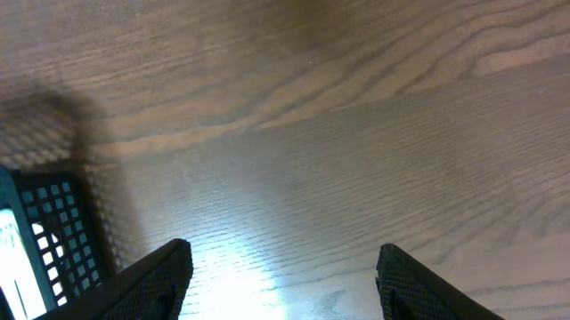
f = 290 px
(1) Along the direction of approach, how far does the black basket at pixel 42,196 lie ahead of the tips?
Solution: approx. 12.0 centimetres
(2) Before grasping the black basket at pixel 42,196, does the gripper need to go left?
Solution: yes
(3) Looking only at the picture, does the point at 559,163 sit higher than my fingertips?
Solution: yes
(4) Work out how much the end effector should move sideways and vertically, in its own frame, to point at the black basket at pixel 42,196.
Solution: 19.0 centimetres left; 4.9 centimetres down
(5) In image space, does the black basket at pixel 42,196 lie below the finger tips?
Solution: no
